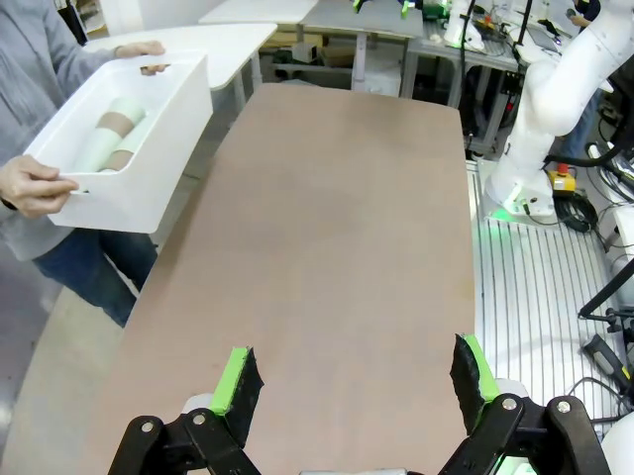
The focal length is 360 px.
The camera depth at pixel <551, 397> is 0.603 m.
Judging by eye, the stacked cups at <108, 143> are 0.543 m from the camera.
Pixel <107, 291> sits 0.872 m from the camera.
The range from the camera to pixel <574, 112> is 0.595 m.
